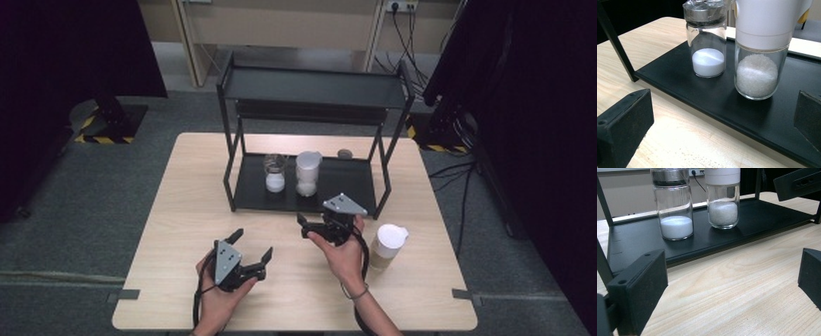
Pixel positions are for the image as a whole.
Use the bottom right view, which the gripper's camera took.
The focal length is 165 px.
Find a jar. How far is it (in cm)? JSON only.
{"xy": [673, 202], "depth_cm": 24.3}
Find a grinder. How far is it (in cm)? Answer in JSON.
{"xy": [722, 191], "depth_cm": 26.7}
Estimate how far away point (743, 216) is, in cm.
37.3
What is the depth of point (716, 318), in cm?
15.2
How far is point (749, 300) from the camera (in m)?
0.170
